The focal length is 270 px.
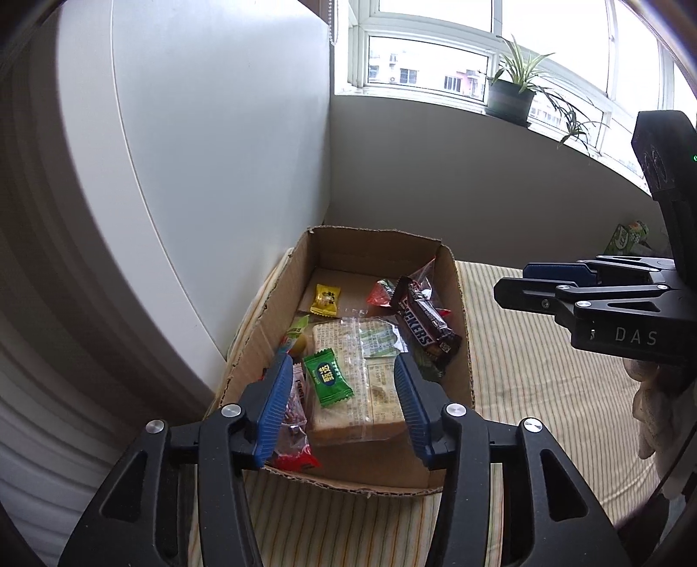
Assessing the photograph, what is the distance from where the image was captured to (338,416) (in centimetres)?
17.5

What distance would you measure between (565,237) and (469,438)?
1017 mm

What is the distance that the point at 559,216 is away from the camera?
0.66 metres

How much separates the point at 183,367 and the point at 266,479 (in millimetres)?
112

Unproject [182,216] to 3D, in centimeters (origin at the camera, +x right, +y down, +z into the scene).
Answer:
(-11.1, -5.0, 15.6)

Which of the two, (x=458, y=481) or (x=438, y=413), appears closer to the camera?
(x=458, y=481)

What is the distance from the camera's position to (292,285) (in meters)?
0.28

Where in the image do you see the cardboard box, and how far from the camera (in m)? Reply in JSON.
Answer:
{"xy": [458, 314], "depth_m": 0.227}

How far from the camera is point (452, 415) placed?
0.232 ft

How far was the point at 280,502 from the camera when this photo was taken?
6.18 inches

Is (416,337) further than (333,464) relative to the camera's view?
Yes

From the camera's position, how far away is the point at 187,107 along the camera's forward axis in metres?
0.13

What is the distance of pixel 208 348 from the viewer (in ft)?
0.65

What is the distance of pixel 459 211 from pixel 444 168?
0.15m

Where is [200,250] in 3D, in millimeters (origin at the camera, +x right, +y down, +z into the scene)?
(-111, -30, 184)

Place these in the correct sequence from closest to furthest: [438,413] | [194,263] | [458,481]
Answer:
[458,481]
[438,413]
[194,263]

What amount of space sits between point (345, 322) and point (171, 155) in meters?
0.20

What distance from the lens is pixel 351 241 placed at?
317 millimetres
